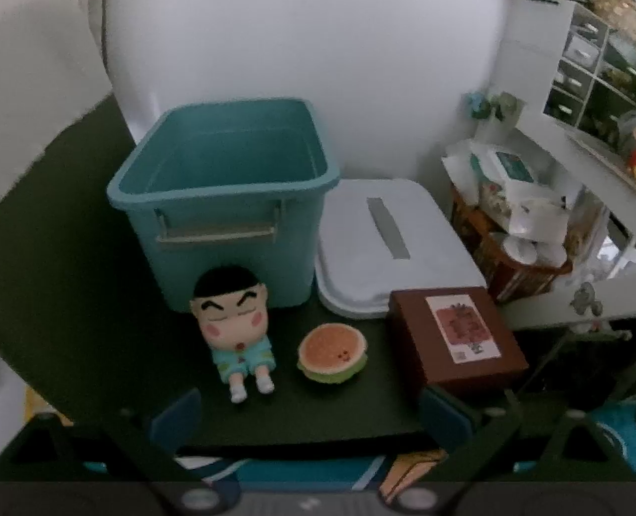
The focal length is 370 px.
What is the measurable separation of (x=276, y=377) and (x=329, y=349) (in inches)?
2.13

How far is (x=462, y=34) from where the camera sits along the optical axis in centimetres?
47.6

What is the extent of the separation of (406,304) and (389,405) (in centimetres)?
9.4

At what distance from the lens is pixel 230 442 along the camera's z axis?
258 mm

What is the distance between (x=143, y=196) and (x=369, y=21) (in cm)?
42.8

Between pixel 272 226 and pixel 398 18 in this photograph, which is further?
pixel 398 18

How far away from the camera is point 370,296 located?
1.207ft

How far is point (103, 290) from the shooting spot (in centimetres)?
31.6

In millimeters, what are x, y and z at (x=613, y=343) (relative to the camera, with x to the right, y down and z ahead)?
(778, 195, 713)

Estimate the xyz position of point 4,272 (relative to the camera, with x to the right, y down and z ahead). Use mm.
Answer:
(-217, 2, 186)

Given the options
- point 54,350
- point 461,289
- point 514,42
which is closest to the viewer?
point 54,350

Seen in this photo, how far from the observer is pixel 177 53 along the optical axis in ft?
1.533

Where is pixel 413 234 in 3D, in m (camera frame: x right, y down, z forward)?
(0.122, -0.032, 0.460)

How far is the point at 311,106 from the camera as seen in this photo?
0.441 metres

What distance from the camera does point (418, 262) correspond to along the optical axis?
41.7 cm

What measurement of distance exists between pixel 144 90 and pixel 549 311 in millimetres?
654

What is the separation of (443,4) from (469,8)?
0.045m

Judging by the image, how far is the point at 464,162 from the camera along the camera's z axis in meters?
0.531

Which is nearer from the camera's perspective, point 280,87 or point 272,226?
point 272,226

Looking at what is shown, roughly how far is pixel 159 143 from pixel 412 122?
1.312 feet

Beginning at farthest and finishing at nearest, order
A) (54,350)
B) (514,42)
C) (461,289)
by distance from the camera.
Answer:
(514,42), (461,289), (54,350)

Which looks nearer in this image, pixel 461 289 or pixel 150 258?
pixel 150 258

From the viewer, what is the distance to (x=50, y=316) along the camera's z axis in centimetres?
22.8
